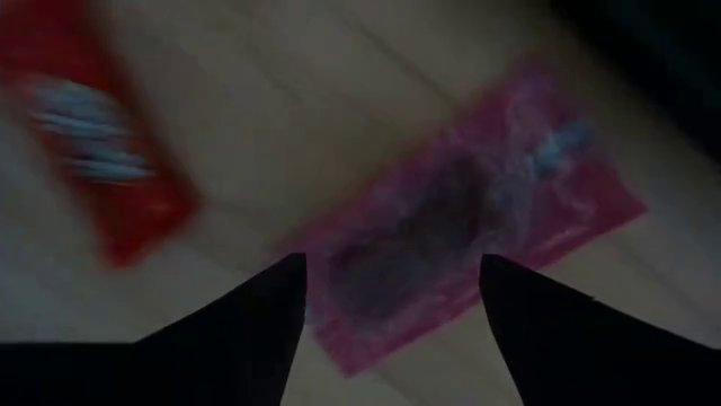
(1) I need the distance from the fingertips to the red bar at (97, 147).
[A] 3.9 inches [B] 2.0 inches [C] 2.8 inches [D] 5.5 inches
Solution: A
(2) Estimate how much forward motion is left before the fingertips draw level with the mauve-purple packet at (473, 248). Measure in inches.
Solution: 0.7 inches
